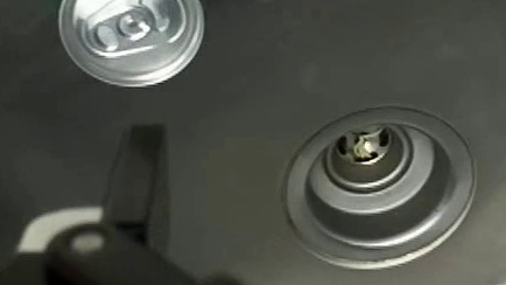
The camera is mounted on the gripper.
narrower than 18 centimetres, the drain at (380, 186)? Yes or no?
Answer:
yes
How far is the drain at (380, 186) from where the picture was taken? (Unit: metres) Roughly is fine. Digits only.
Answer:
0.51
